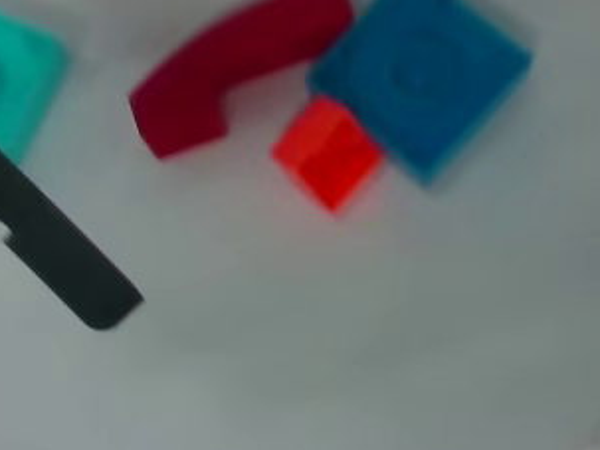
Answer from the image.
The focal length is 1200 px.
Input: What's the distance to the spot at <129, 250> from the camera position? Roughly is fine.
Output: roughly 24 cm
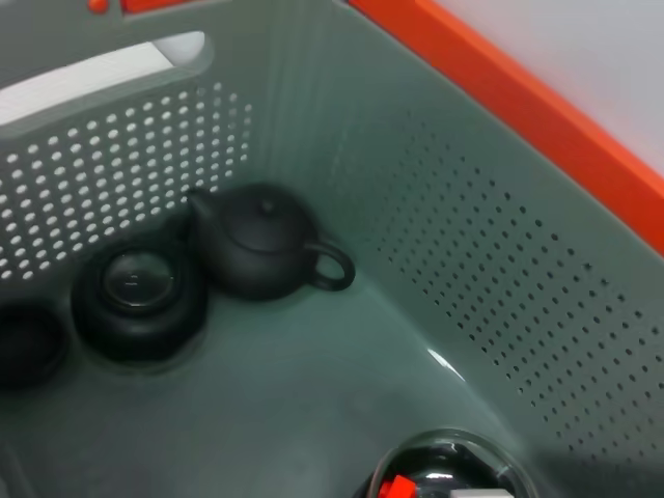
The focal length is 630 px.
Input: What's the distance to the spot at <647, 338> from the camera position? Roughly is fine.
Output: roughly 29 cm
